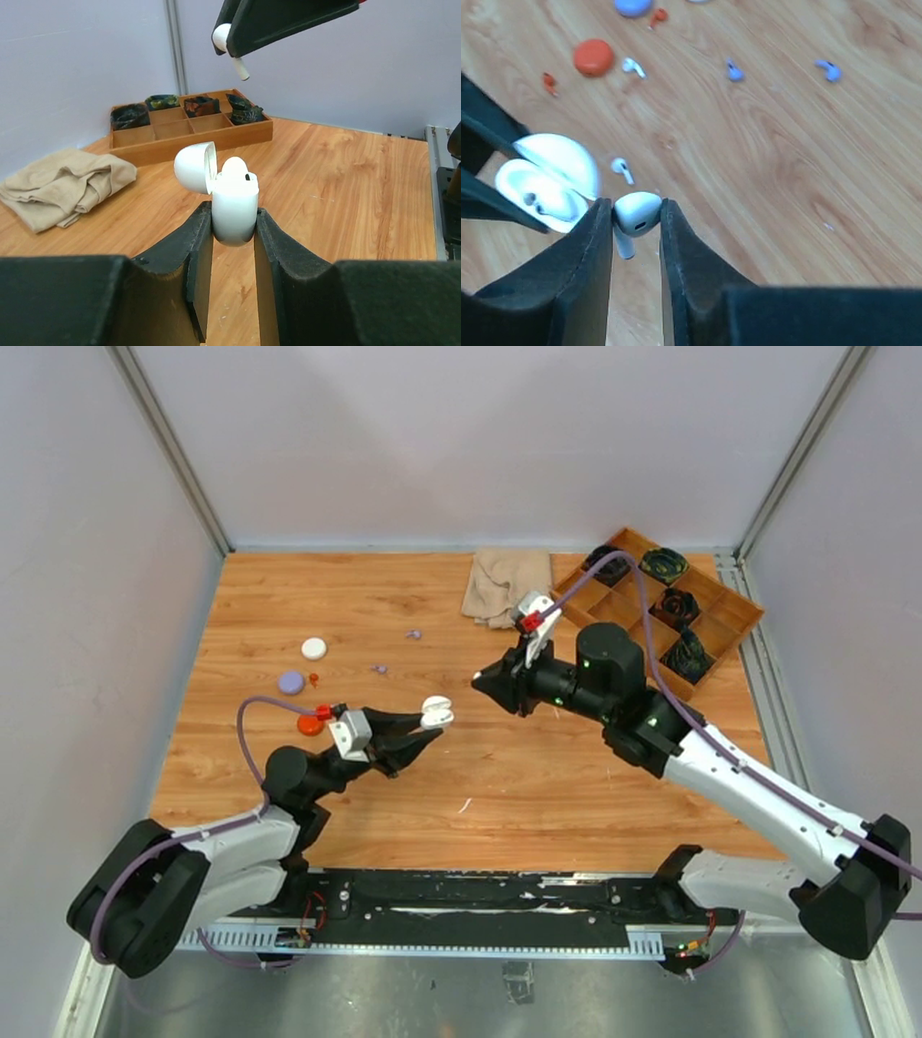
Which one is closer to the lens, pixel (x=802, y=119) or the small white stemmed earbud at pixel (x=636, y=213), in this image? The small white stemmed earbud at pixel (x=636, y=213).
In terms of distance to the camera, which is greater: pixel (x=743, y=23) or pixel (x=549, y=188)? Pixel (x=743, y=23).
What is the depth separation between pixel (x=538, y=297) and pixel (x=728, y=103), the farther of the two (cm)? 41.7 centimeters.
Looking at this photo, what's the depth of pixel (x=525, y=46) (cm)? 54.5 centimeters.
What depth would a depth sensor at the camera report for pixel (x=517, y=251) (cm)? 43.0 centimeters.
